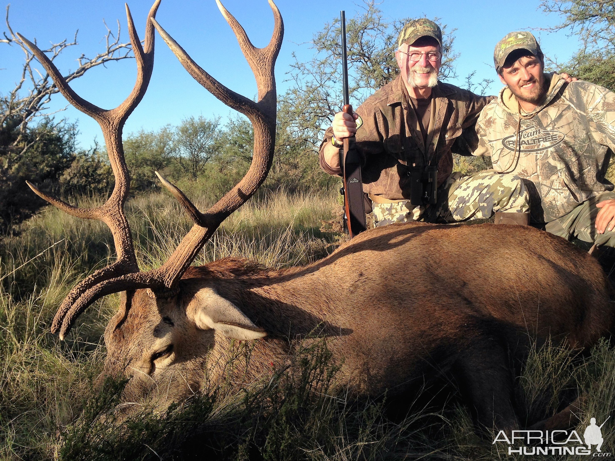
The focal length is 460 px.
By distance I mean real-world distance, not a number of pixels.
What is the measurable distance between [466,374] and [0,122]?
22.5 ft

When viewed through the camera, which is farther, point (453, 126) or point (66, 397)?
point (453, 126)

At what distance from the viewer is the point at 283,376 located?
2533 millimetres

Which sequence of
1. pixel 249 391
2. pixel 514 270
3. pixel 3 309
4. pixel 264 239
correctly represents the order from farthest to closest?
pixel 264 239
pixel 3 309
pixel 514 270
pixel 249 391

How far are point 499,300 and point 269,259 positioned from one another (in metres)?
2.96

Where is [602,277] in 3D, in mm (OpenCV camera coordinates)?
(2130, 342, 3293)

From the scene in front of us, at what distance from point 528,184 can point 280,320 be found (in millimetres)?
2944

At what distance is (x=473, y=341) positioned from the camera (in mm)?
2693

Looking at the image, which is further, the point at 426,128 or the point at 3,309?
the point at 426,128

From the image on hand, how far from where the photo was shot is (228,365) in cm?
257

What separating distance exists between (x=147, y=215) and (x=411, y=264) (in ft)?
16.1

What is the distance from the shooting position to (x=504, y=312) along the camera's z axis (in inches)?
114

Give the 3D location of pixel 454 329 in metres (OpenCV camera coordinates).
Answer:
(0.87, 0.59, 2.71)

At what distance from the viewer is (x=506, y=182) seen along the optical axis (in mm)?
4180

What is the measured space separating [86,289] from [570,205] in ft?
13.5

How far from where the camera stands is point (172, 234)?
6.86m

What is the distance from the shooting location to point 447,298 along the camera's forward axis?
2.83m

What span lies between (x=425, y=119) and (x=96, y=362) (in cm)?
384

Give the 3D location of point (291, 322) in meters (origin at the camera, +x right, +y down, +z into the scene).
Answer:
(-0.10, 0.55, 2.73)

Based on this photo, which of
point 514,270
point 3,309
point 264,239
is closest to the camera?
point 514,270

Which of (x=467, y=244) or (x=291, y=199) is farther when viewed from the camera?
(x=291, y=199)

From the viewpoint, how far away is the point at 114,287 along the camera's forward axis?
2.43m

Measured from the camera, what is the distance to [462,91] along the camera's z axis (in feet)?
16.1
